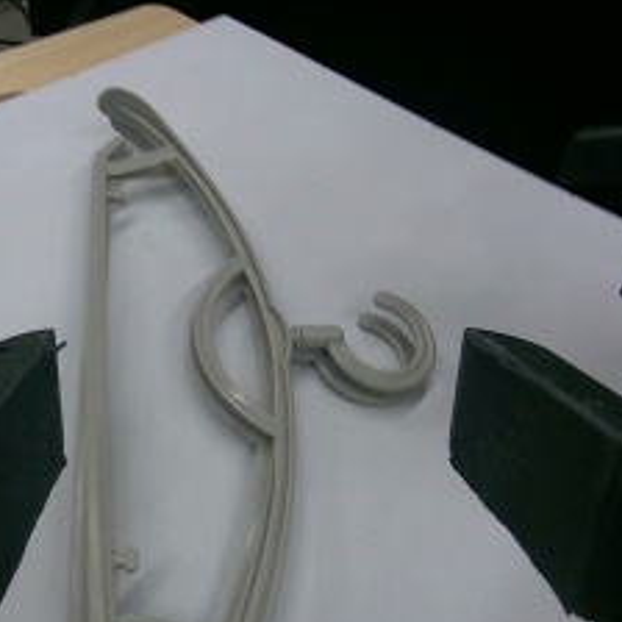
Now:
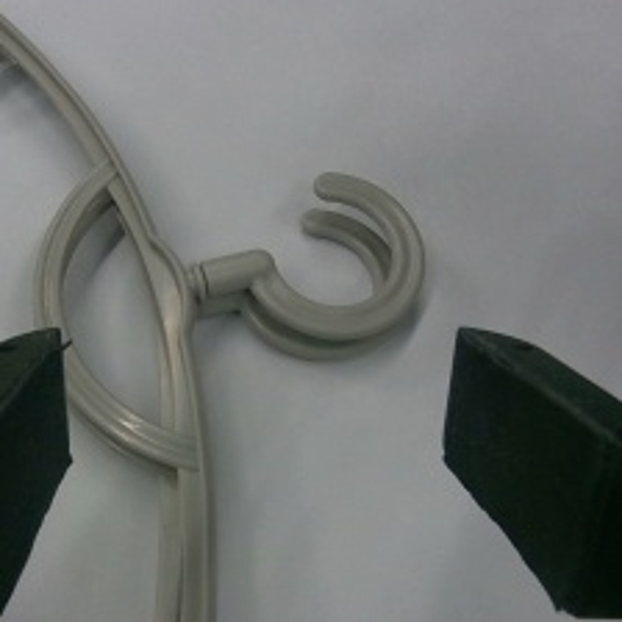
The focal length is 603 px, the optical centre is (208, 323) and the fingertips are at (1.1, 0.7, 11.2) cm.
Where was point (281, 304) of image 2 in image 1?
[345, 361]
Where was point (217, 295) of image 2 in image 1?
[306, 348]
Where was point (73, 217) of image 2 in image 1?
[219, 283]
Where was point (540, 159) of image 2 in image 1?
[517, 316]
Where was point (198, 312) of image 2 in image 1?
[292, 356]
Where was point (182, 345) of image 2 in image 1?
[284, 370]
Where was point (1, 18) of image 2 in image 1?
[187, 151]
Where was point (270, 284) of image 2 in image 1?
[340, 347]
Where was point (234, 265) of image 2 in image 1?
[320, 330]
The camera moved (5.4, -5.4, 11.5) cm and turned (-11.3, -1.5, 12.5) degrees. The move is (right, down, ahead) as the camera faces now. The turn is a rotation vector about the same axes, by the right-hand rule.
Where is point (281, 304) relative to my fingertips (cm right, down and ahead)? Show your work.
In image 1: (345, 361)
Lens distortion: small
Without the rotation = (345, 361) rotated by (11.3, 1.5, -12.5) degrees = (355, 209)
Shift in y = 209 − 304 = -95 px
Pixels from centre = 209 − 323 = -114 px
Depth = (focal length × move down − pixels from centre × move ahead) ÷ shift = (603 × (-5.4) − (-114) × 11.5) ÷ (-95) = (-3256.2 − (-1311)) ÷ (-95) = -1945.2 ÷ (-95) = 20.5 cm
Right of the camera = (x − centre x) × depth ÷ focal length = (281 − 208) × 20.5 ÷ 603 = 2.5 cm
Down from the camera = (y − centre y) × depth ÷ focal length = (304 − 323) × 20.5 ÷ 603 = -0.6 cm
From the fingertips = (right, down, depth) − fingertips = (2.5, -0.6, 20.5) − (1.1, 0.7, 11.2) = (1.4, -1.3, 9.3) cm
Would the fingertips close on that exact spot? no
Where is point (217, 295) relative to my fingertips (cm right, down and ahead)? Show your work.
In image 1: (306, 348)
Lens distortion: small
Without the rotation = (306, 348) rotated by (11.3, 1.5, -12.5) degrees = (314, 205)
Shift in x = 314 − 217 = 97 px
Pixels from centre = 314 − 208 = 106 px
Depth = (focal length × move right − pixels from centre × move ahead) ÷ shift = (603 × 5.4 − 106 × 11.5) ÷ 97 = (3256.2 − 1219) ÷ 97 = 2037.2 ÷ 97 = 21.0 cm
Right of the camera = (x − centre x) × depth ÷ focal length = (217 − 208) × 21.0 ÷ 603 = 0.3 cm
Down from the camera = (y − centre y) × depth ÷ focal length = (295 − 323) × 21.0 ÷ 603 = -1.0 cm
From the fingertips = (right, down, depth) − fingertips = (0.3, -1.0, 21.0) − (1.1, 0.7, 11.2) = (-0.8, -1.7, 9.8) cm
Would the fingertips close on that exact spot? no
